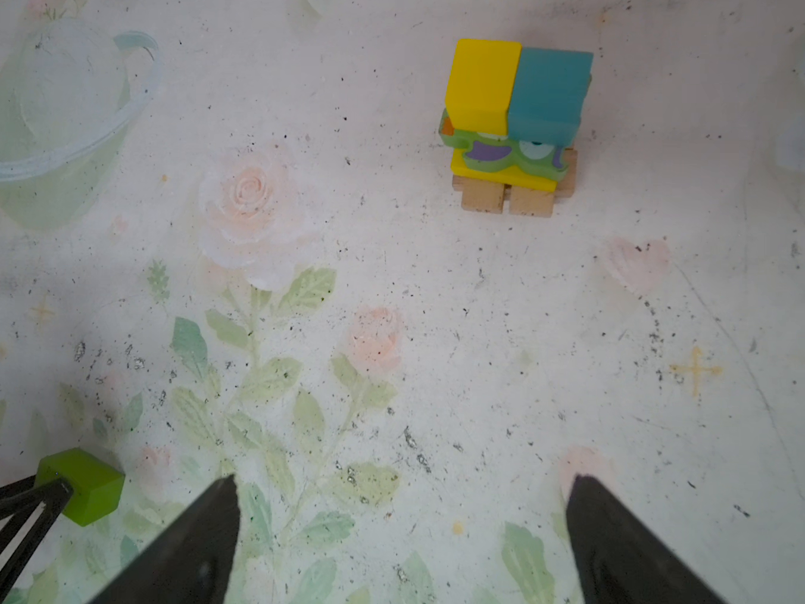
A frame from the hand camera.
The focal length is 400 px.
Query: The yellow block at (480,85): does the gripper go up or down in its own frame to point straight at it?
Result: up
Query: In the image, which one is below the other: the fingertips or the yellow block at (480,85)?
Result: the fingertips
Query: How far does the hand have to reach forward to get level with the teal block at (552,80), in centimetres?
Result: 12.8 cm
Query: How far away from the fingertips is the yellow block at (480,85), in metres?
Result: 0.160 m
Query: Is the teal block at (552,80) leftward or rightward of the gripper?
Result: right
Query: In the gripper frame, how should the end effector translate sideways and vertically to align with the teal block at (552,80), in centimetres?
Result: right: 6.7 cm, up: 7.9 cm
